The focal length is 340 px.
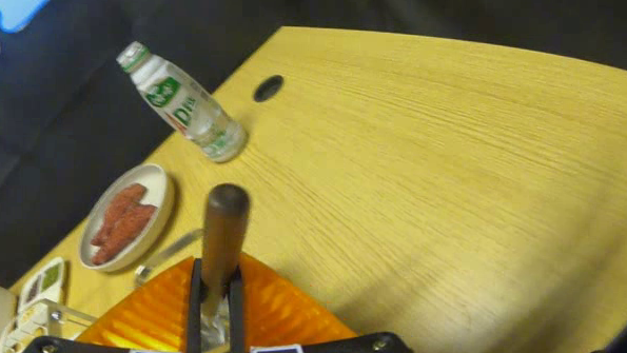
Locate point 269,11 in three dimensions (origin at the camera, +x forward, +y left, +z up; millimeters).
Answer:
(654, 78, 401)

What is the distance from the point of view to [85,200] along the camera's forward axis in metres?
0.620

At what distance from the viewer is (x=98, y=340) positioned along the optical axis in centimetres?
7.7

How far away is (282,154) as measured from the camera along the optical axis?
0.396 m

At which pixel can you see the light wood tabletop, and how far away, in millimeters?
(463, 173), 249 millimeters

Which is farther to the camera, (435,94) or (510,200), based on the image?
(435,94)

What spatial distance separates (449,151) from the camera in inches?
10.60

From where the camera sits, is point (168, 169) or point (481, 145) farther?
point (168, 169)

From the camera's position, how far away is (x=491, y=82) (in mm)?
279

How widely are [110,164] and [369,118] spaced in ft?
1.779

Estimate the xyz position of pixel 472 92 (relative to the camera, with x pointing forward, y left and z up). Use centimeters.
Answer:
(28.8, -15.2, 7.9)

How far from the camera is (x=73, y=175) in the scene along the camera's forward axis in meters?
0.584

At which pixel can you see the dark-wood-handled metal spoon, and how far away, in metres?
(224,237), 0.099 metres

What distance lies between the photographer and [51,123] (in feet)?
1.705

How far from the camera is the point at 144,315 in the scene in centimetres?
9.4

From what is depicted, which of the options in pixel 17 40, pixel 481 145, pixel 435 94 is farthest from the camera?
pixel 17 40

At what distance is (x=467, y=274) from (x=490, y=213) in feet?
0.162

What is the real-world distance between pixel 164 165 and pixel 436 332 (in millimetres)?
513

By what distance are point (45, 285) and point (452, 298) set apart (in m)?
0.606
